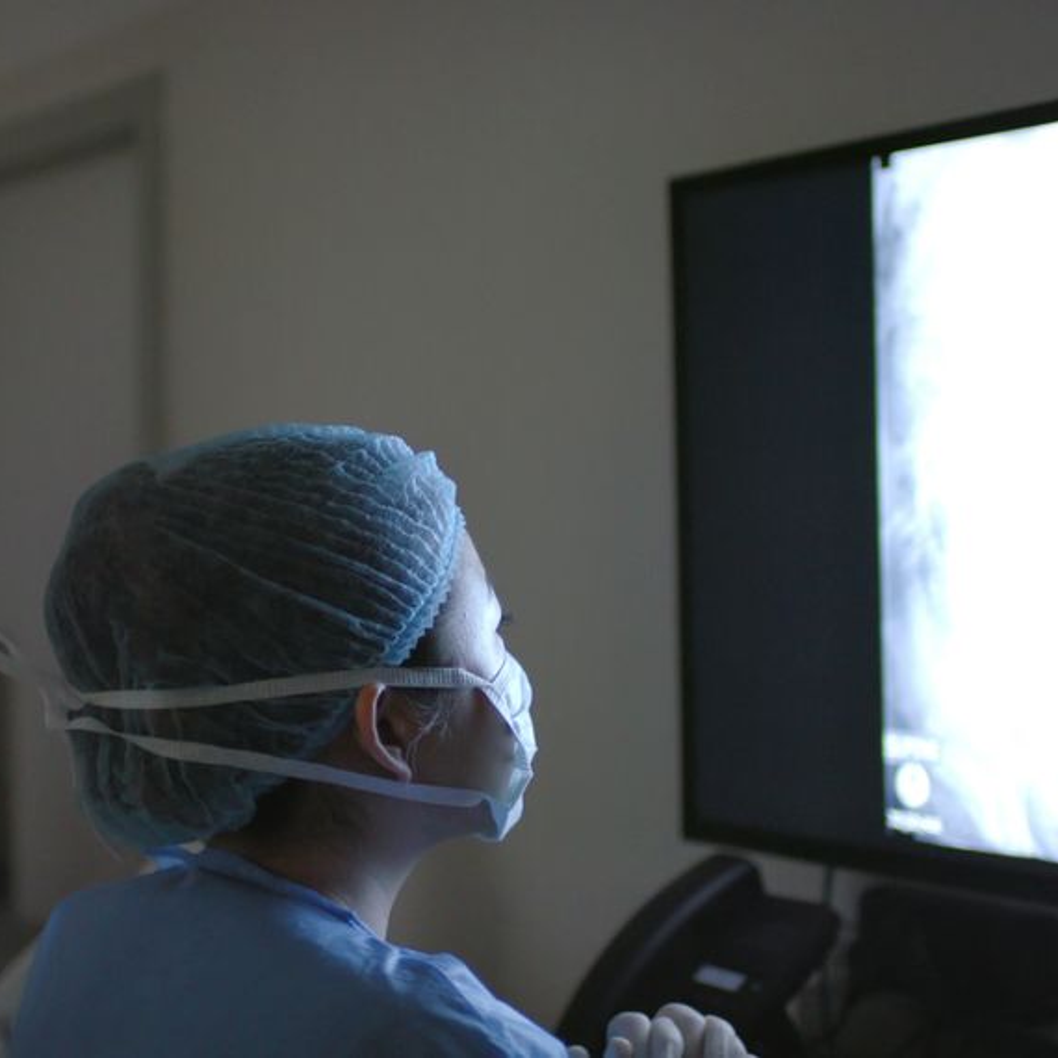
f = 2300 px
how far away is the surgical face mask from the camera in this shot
1.10 metres.

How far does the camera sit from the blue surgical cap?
1.09 metres.

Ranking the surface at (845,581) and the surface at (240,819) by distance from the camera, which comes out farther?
The surface at (845,581).

